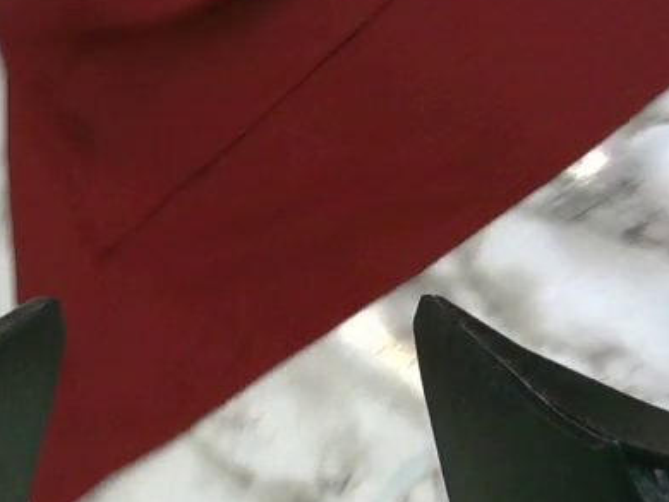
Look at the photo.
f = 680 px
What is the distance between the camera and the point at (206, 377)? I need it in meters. About 0.344 meters
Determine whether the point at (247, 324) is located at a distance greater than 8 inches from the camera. Yes
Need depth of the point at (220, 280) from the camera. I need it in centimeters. About 33.8 centimeters
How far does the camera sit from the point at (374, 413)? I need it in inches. About 12.2 inches
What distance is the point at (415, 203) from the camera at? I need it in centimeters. About 29.7 centimeters
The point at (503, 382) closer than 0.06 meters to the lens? No
